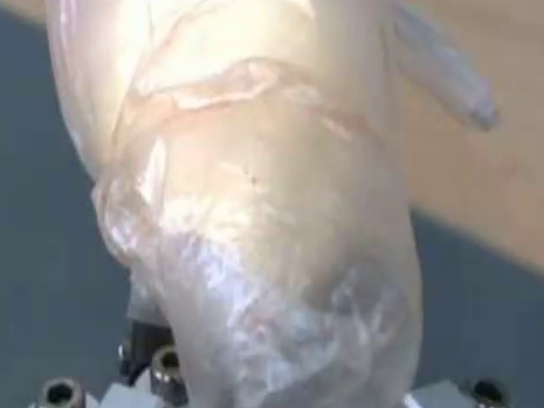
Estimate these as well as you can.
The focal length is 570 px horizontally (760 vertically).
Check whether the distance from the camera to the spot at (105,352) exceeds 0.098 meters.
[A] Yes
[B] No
A
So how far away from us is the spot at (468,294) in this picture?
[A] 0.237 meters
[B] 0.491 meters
A
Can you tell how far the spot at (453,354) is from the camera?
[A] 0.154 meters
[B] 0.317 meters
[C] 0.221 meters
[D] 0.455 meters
C
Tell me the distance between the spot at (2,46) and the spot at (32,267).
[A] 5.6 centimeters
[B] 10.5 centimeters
B
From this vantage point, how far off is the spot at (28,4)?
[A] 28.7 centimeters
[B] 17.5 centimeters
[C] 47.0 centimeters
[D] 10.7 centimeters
A
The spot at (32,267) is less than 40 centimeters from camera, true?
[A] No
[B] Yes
B
